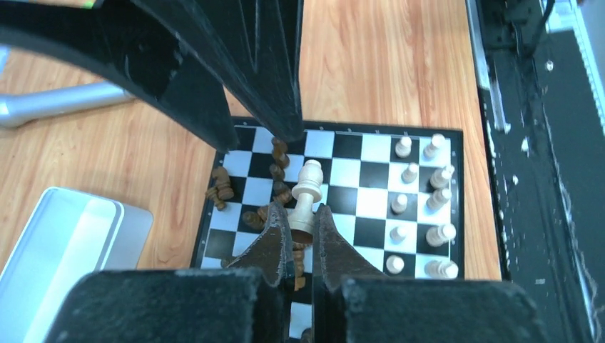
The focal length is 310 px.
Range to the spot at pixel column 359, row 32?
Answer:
It's about 420 millimeters away.
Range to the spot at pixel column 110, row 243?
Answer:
It's about 317 millimeters away.
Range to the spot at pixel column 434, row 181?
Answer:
It's about 320 millimeters away.
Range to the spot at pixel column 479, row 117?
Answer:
It's about 361 millimeters away.
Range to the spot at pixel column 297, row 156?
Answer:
It's about 359 millimeters away.
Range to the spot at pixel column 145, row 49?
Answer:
It's about 142 millimeters away.
